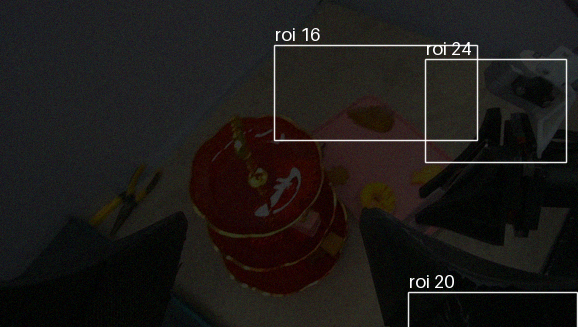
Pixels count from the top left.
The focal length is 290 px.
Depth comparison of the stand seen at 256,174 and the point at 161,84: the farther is the point at 161,84.
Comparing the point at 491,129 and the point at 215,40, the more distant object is the point at 215,40.
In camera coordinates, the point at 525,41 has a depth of sixty-two centimetres.
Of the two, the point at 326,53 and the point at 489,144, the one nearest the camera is the point at 489,144.
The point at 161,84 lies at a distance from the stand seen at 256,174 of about thirty-nine centimetres.
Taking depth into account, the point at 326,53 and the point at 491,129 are fifty-five centimetres apart.
